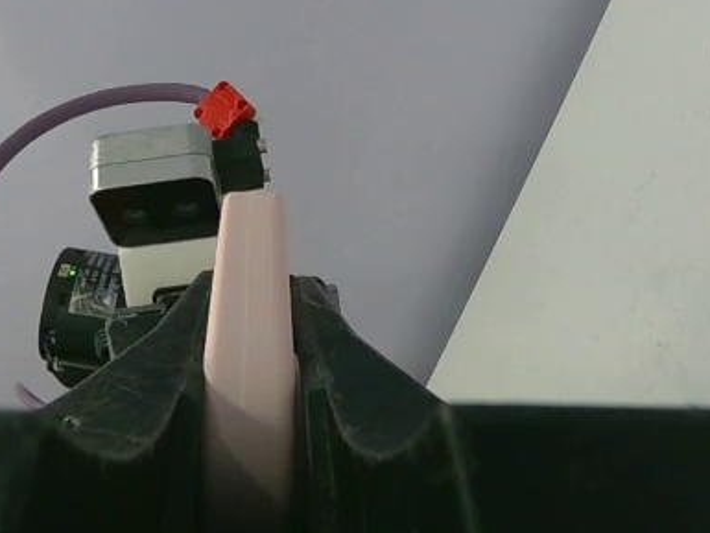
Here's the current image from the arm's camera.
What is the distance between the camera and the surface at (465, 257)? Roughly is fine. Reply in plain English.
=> From the lens, the surface at (465, 257) is about 0.92 m away.
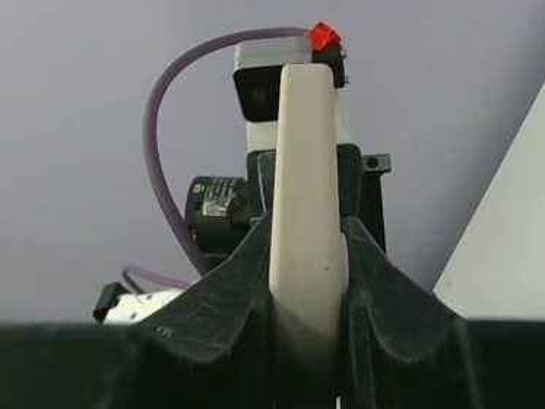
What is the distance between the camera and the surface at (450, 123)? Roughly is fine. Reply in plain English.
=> From the lens, the surface at (450, 123) is about 0.81 m away.
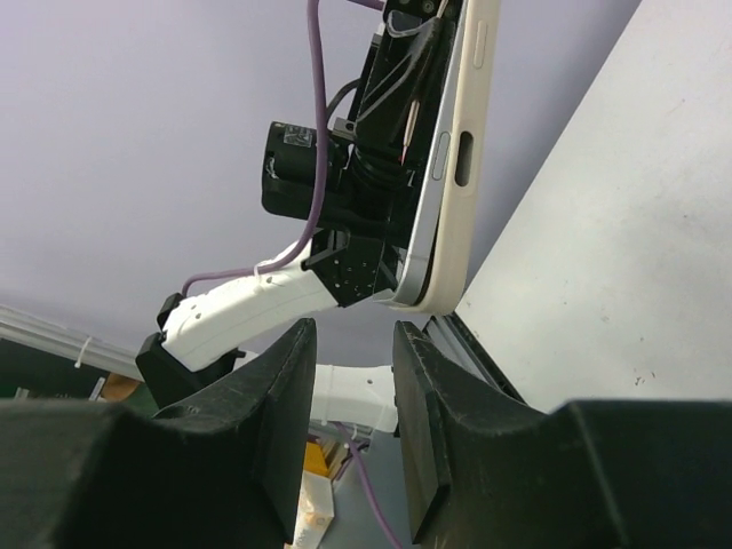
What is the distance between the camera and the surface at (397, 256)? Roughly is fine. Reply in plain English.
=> From the lens, the surface at (397, 256) is about 0.38 m away.
